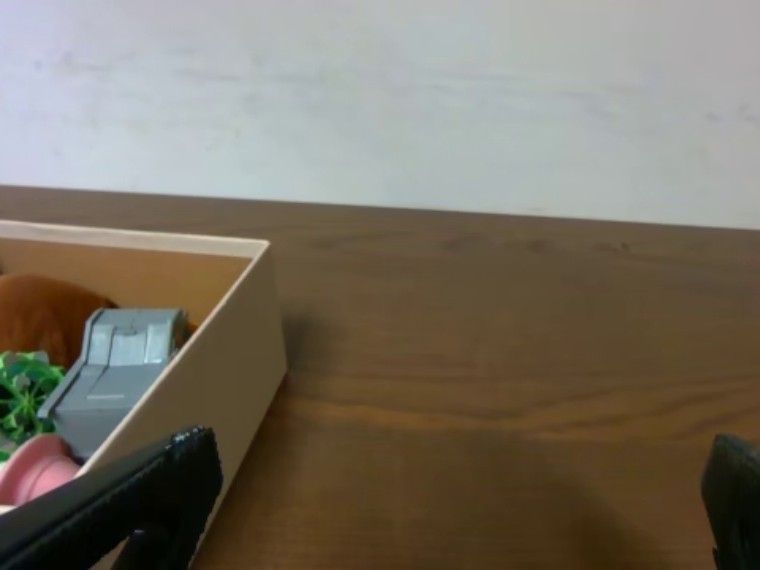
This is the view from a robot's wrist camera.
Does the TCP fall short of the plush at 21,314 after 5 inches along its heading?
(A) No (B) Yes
B
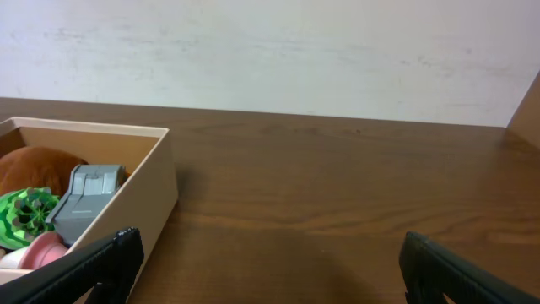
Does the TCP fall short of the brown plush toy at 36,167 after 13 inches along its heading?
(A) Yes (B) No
B
